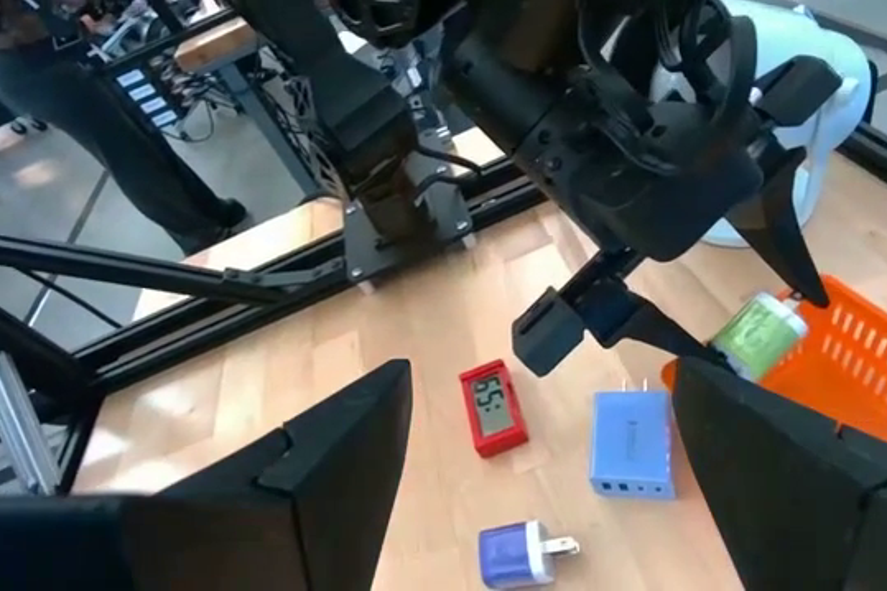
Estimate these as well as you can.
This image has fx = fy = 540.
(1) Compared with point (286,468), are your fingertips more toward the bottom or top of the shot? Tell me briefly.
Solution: The fingertips are closer to the top edge than point (286,468).
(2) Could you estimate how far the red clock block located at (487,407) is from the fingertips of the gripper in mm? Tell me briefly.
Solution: Around 263mm, I'd say.
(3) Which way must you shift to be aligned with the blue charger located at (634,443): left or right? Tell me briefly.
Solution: Looks like right.
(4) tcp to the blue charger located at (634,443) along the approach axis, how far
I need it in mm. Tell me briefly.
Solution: Around 155mm forward.
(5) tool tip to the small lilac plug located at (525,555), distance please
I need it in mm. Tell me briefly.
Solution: Around 206mm, I'd say.
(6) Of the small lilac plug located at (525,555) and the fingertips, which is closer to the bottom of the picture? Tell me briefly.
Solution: The small lilac plug located at (525,555) is closer to the bottom edge than the fingertips.
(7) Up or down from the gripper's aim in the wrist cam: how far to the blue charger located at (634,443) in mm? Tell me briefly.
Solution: Just 130mm down.
